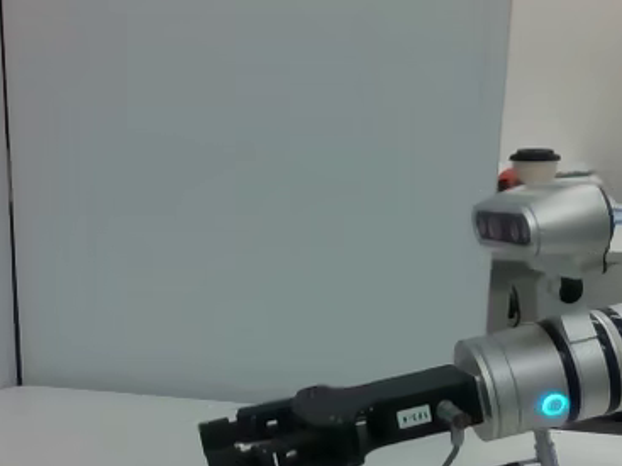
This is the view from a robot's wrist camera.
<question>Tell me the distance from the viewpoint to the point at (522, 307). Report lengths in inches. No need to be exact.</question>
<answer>It's about 81 in away.</answer>
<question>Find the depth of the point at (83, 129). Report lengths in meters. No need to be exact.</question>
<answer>It's about 0.86 m away.</answer>
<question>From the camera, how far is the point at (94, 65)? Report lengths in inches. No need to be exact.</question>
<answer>About 33 in from the camera.</answer>
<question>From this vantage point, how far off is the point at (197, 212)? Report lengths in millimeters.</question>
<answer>That's 858 mm.</answer>
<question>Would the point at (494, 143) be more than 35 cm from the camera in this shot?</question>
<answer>Yes</answer>
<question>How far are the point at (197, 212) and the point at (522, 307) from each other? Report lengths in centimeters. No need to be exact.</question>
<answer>Approximately 131 cm.</answer>
